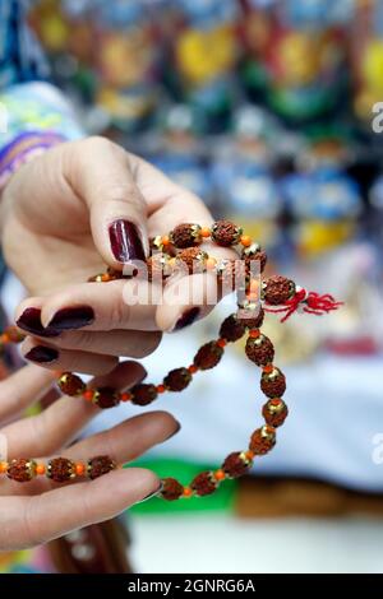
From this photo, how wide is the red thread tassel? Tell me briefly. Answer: Something like 0.4 inches.
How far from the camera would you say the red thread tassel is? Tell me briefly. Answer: 21.7 inches from the camera.
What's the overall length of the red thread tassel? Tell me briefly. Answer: Around 1.3 inches, longest side.
